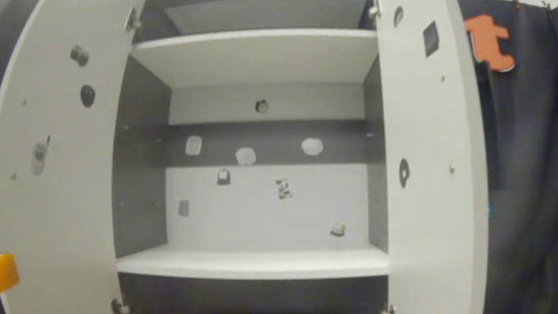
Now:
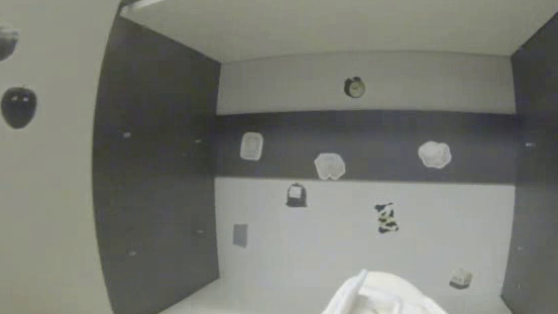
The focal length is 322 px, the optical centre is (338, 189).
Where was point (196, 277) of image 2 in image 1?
[151, 239]
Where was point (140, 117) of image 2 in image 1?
[133, 118]
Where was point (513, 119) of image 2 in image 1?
[361, 122]
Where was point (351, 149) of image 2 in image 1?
[259, 145]
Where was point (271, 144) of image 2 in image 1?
[207, 144]
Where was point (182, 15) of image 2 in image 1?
[159, 57]
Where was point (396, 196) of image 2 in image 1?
[288, 174]
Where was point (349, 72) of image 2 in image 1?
[258, 96]
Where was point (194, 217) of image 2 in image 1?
[154, 192]
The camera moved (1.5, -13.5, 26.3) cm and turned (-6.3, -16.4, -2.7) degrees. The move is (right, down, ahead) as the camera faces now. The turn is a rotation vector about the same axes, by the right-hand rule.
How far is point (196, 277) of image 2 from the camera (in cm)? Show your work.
Match in image 1: (151, 239)
Lens distortion: too large to triangulate
Estimated depth ≈ 48.2 cm
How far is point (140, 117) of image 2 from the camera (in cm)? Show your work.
Match in image 1: (133, 118)
Lens distortion: too large to triangulate
Estimated depth ≈ 34.1 cm
